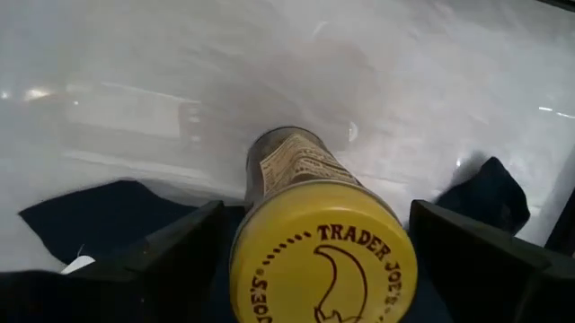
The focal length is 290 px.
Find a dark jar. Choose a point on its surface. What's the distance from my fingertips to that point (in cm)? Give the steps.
Where the fingertips would meet: at (319, 212), depth: about 10.9 cm
Dark jar: at (310, 225), depth: about 7.5 cm
Ahead = object depth - fingertip depth = 7.5 - 10.9 = -3.4 cm
Right of the fingertips: about -0.6 cm
Down from the fingertips: about -0.2 cm
Total distance = sqrt(ahead^2 + right^2 + down^2) = sqrt((-3.4)^2 + (-0.6)^2 + (-0.2)^2) = 3.5 cm
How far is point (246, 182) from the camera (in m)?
0.186
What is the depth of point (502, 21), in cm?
18.6
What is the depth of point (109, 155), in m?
0.168
